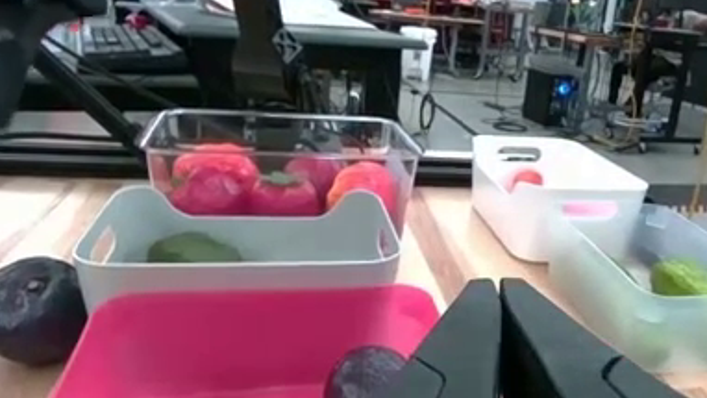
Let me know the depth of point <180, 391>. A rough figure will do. 0.37 metres
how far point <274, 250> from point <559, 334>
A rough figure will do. 0.44 metres
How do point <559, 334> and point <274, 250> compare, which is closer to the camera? point <559, 334>
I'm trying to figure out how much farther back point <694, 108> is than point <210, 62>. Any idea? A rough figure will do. 2.89 metres
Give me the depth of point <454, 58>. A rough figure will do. 4.76 metres
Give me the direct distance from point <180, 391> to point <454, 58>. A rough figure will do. 4.65 metres
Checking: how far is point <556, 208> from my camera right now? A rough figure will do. 0.57 metres
